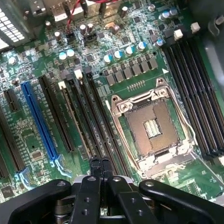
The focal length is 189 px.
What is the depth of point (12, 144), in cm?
21.0
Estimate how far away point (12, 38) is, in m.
0.189
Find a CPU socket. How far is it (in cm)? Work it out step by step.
Location: (150, 125)
Edges: (139, 94), (168, 164)
Size in pixels = sqrt((168 - 139)^2 + (164 - 94)^2) = 76 px
True size: about 8.4 cm
Distance from the camera = focal length * true size / size in pixels = 189 * 8.4 / 76 = 20.9 cm
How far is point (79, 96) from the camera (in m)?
0.210
